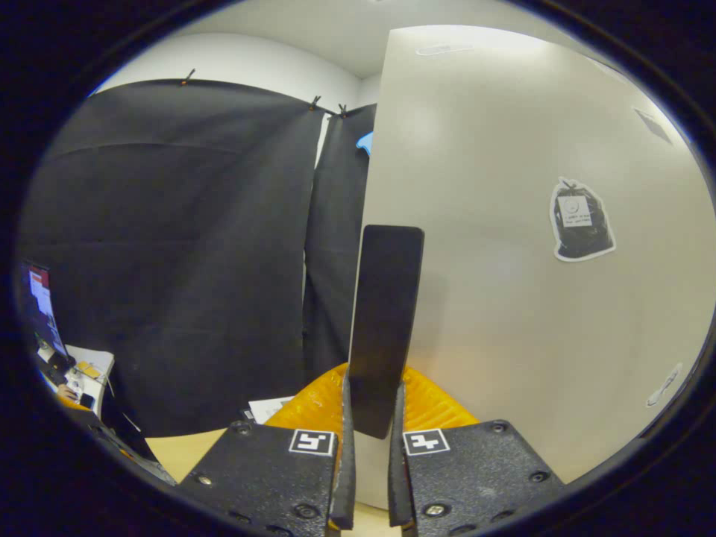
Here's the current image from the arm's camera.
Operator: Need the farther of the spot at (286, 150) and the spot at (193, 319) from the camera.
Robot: spot at (286, 150)
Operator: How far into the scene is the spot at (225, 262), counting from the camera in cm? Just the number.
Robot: 74.7
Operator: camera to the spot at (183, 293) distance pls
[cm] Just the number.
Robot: 64.9
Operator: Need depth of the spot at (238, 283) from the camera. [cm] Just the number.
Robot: 77.6
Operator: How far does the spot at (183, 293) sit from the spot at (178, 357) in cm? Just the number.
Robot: 26.0
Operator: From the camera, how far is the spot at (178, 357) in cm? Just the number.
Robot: 60.4
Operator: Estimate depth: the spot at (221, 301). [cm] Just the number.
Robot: 73.3
